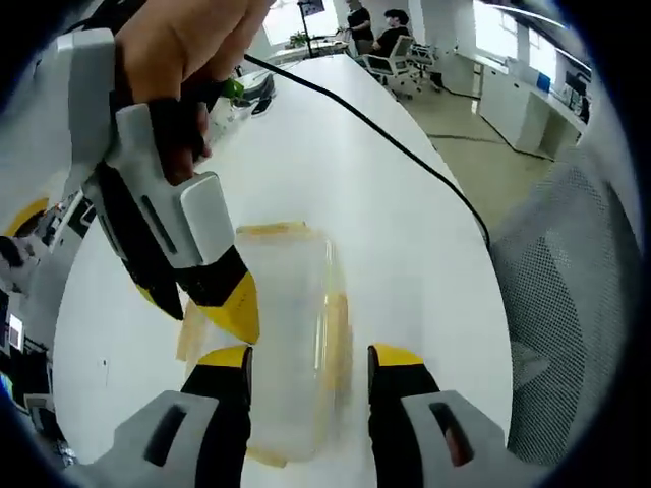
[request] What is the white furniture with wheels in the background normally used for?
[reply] Sitting on
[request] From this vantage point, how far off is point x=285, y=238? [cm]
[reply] about 26.3cm
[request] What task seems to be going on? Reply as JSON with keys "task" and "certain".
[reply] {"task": "handling grippers over a clear plastic item taped to a white table", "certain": false}
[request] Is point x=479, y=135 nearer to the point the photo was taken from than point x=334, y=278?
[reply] no
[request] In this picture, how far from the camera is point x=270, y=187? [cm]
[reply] about 32.6cm
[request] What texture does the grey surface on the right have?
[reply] It has a fine mesh texture with many tiny holes.
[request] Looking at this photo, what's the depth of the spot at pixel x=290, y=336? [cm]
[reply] about 19.7cm
